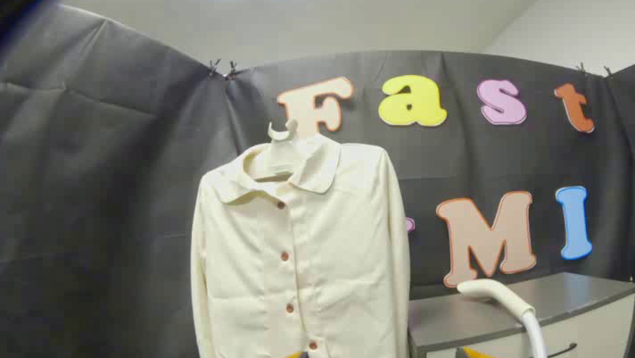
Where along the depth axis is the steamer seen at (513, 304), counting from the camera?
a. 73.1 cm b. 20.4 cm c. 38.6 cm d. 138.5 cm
c.

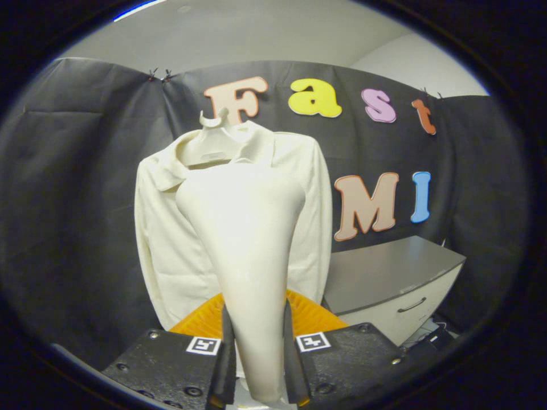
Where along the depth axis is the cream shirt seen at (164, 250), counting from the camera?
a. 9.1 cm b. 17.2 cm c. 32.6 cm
c.

